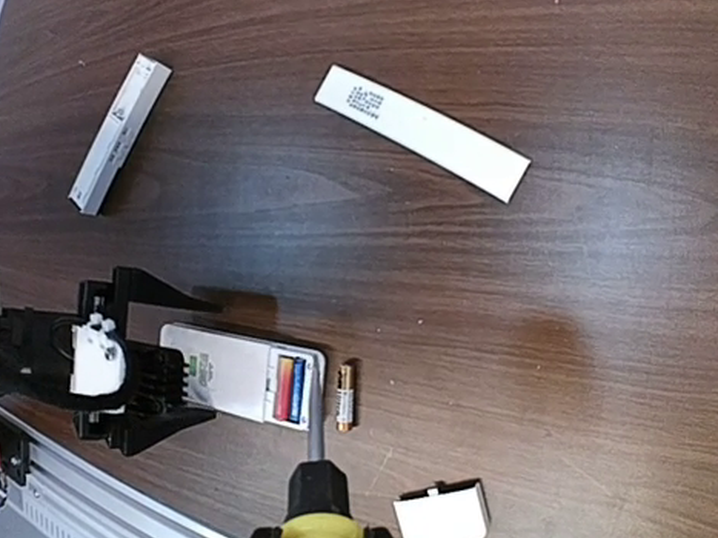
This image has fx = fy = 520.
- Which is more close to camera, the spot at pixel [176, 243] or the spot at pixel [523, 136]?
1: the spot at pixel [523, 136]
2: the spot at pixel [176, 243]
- 1
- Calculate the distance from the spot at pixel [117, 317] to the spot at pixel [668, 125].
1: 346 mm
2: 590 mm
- 1
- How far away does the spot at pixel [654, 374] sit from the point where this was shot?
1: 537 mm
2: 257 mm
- 2
